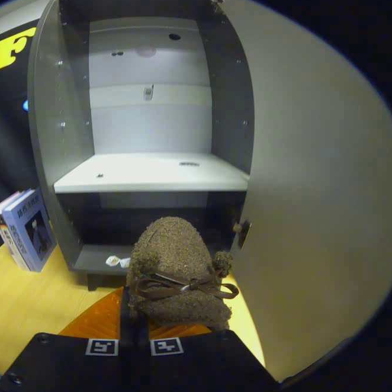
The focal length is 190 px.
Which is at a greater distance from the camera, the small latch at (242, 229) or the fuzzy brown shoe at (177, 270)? The small latch.
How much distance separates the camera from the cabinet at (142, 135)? 19.9 inches from the camera.
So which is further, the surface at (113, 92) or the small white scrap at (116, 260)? I think the surface at (113, 92).
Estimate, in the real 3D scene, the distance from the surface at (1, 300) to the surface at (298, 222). They're about 25.8 inches apart.
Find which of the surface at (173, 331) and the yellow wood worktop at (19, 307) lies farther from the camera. The yellow wood worktop at (19, 307), by depth.
